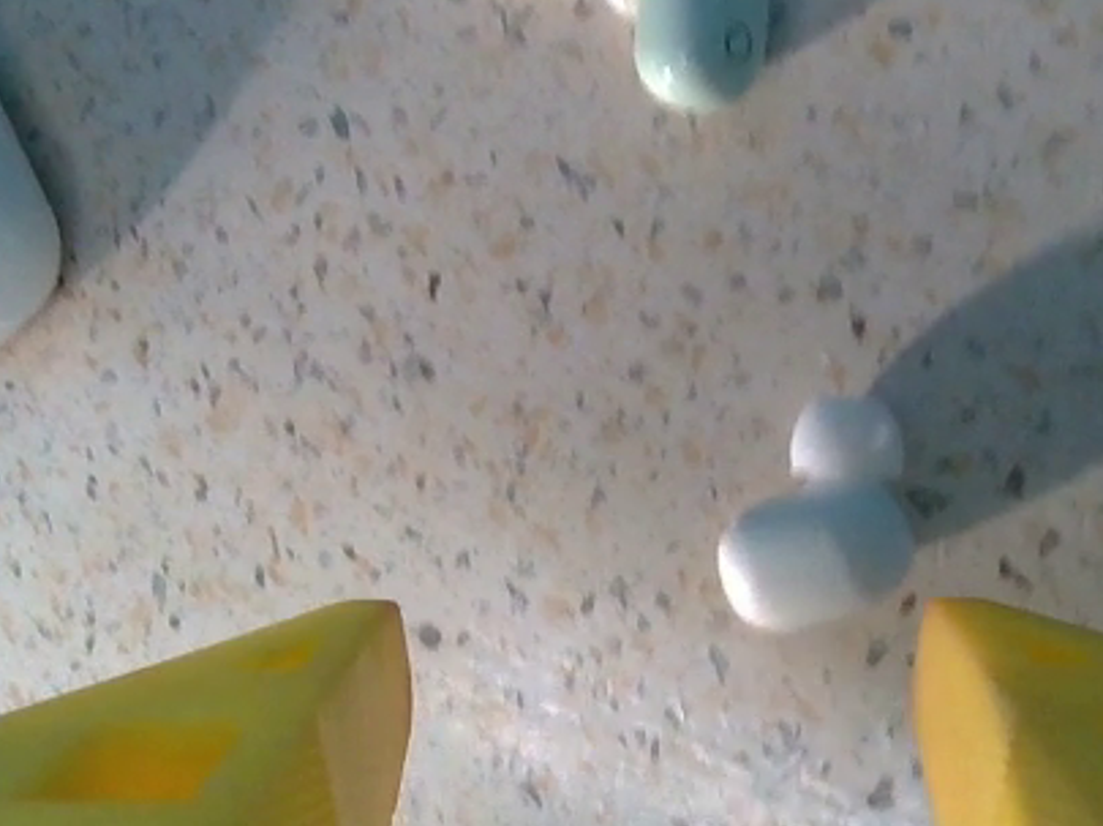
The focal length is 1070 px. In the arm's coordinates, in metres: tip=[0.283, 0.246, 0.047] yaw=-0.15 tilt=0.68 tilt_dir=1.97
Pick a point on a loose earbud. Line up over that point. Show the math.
Loose earbud: at (821, 522)
Spot straight below the gripper: (760, 593)
Offset right in the picture ≈ 0.007 m
Offset up in the picture ≈ 0.008 m
Picture right, in the arm's axes = (cos(yaw), sin(yaw)) = (cos(-0.15), sin(-0.15)) = (0.989, -0.149)
Picture up, in the arm's axes = (-sin(yaw), cos(yaw)) = (0.149, 0.989)
Move = offset right · picture right + offset up · picture up = 0.007 · (0.989, -0.149) + 0.008 · (0.149, 0.989) = (0.008, 0.007) m
New position = tip + move = (0.283, 0.246) + (0.008, 0.007) = (0.291, 0.253) m
Length of the move = √(0.008² + 0.007²) = 0.011 m
Lined up already (within 0.02 m)? 0.011 < 0.02, so yes
